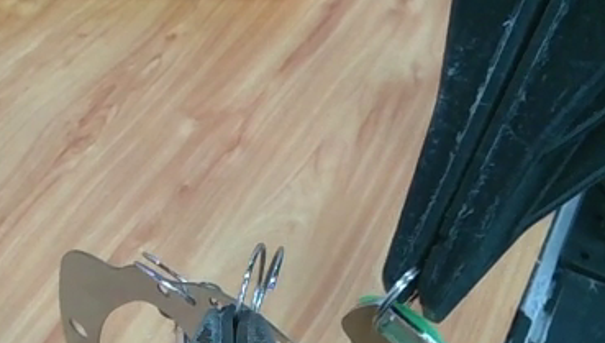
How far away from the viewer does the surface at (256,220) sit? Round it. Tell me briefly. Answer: In this image, the depth of the surface at (256,220) is roughly 54cm.
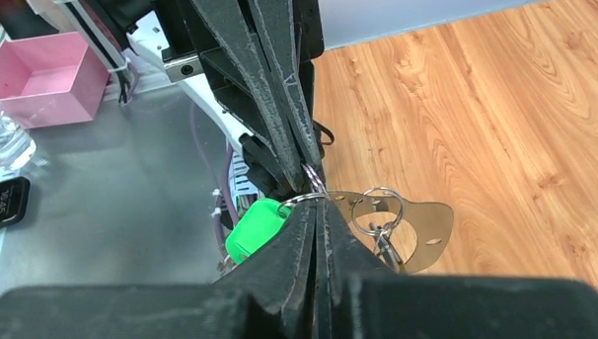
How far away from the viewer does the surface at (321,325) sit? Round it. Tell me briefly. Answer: In this image, the depth of the surface at (321,325) is roughly 9cm.
